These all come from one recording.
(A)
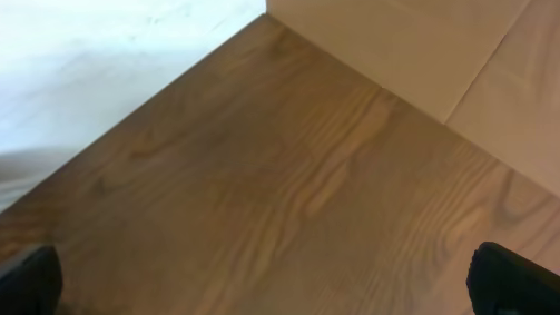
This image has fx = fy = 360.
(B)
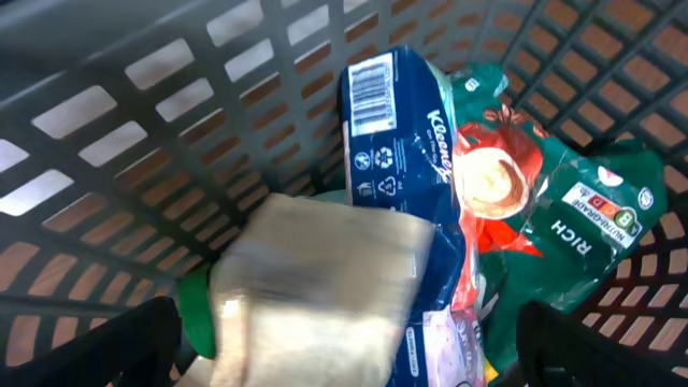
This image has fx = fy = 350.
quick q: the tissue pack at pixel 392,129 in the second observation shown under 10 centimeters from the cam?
No

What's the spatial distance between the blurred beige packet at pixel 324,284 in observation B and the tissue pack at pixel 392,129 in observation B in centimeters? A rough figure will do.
Approximately 9 centimeters

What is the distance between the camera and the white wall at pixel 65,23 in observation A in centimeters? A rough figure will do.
Approximately 44 centimeters

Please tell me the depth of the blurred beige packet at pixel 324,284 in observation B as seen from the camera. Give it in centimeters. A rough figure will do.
Approximately 17 centimeters

